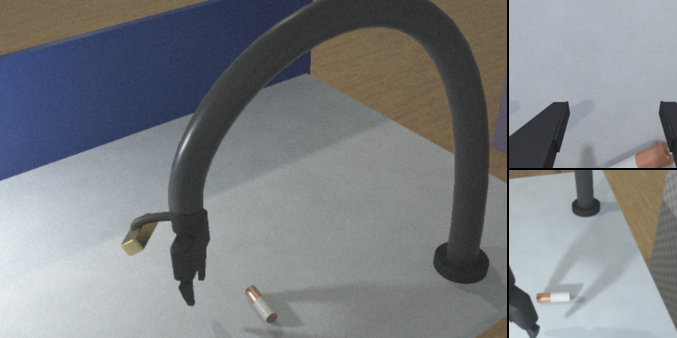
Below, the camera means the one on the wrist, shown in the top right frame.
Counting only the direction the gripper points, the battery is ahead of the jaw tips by 2.5 centimeters.
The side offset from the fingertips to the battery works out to 2.3 centimeters right.
